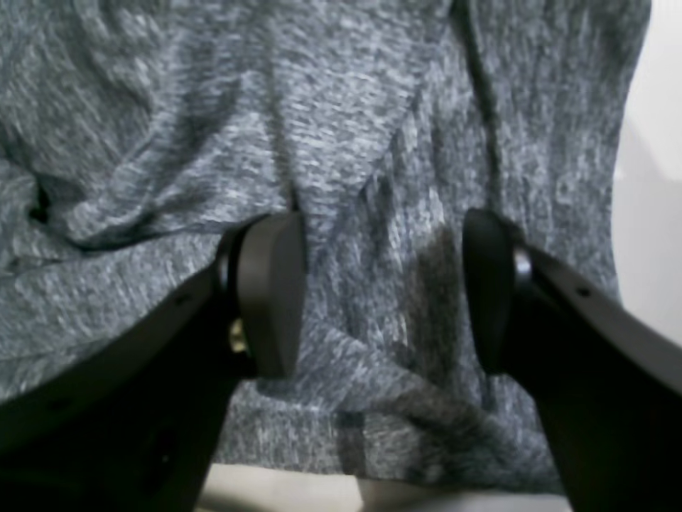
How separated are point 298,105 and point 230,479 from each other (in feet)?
0.52

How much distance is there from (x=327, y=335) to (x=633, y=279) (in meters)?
0.10

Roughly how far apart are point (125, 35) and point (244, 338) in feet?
0.35

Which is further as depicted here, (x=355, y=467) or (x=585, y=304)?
(x=355, y=467)

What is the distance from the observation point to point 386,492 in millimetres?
162

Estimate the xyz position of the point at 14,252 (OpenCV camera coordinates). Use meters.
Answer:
(-0.108, -0.001, 0.140)

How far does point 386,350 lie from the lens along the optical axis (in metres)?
0.13

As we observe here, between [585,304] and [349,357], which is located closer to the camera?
[585,304]

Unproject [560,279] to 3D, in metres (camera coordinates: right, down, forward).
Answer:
(0.045, 0.005, 0.075)

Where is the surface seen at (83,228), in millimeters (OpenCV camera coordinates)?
(-82, -9, 133)

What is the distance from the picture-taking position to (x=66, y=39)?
0.13 m

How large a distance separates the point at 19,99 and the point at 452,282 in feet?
0.50

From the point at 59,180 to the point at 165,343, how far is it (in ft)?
0.33

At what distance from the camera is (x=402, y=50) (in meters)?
0.12

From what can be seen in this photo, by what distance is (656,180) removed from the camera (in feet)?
0.37

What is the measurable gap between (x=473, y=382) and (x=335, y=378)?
4.5 centimetres

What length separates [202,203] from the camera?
0.426 ft

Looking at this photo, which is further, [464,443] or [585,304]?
[464,443]

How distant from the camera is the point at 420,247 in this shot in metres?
0.12

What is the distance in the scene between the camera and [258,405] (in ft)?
0.51

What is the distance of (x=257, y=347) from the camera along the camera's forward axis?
3.48 inches
